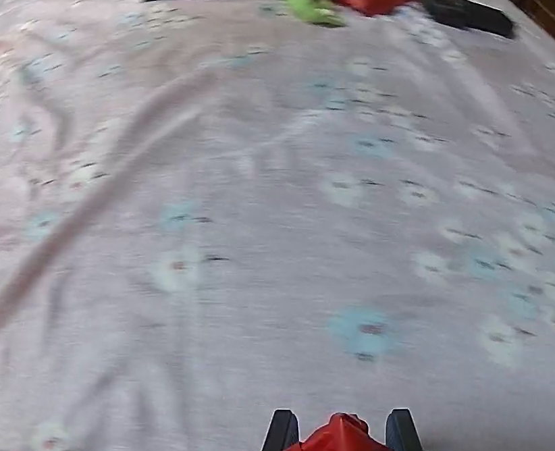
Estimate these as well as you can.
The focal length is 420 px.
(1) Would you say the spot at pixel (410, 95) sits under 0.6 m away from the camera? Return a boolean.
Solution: true
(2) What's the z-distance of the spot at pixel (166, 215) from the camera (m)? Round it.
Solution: around 0.21 m
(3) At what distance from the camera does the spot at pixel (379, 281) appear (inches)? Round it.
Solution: around 7 in
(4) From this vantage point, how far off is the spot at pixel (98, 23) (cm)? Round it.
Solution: around 38 cm
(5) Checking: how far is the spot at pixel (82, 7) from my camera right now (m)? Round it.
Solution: around 0.42 m
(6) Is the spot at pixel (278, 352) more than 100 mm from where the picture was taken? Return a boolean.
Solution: true
